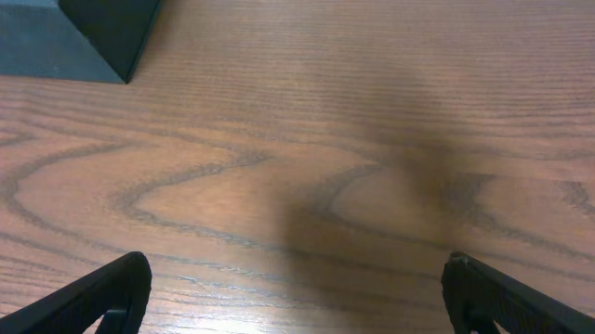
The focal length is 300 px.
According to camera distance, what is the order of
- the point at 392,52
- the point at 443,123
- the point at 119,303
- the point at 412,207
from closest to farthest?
the point at 119,303
the point at 412,207
the point at 443,123
the point at 392,52

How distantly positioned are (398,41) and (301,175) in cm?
14.8

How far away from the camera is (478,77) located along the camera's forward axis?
240mm

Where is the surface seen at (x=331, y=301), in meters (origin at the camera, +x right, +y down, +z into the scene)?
(0.023, 0.084, 0.185)

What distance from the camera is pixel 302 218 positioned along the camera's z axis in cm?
20.6

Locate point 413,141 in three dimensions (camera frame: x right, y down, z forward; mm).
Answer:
(87, -18, 222)

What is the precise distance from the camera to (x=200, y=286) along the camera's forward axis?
19.3 centimetres

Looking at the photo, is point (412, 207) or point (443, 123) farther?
point (443, 123)

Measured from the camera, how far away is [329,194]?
211 mm

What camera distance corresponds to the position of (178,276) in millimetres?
197

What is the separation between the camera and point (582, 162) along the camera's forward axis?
0.208m

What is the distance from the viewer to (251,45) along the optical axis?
0.872 feet

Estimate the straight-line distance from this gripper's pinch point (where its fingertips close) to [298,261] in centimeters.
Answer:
10.4

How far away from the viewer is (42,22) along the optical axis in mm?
198

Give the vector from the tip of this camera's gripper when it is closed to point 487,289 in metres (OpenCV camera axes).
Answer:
(0.048, -0.004, -0.021)

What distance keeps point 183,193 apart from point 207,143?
0.042m

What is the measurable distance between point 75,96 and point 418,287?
305mm

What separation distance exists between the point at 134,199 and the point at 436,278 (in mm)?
212

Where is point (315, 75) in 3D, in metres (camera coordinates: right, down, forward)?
(0.017, -0.075, 0.250)

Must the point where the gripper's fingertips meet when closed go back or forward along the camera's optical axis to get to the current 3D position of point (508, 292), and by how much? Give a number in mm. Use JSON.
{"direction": "back", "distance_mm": 28}

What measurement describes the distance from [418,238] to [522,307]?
138 mm

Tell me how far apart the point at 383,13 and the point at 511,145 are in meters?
0.155

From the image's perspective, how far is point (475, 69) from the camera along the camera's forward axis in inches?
9.56

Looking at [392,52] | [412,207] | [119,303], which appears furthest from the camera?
[392,52]

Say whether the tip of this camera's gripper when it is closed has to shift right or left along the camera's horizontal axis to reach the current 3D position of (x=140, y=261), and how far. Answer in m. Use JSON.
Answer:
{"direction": "left", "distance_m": 0.047}

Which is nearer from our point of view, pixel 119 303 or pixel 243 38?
pixel 119 303

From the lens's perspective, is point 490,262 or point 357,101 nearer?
point 490,262
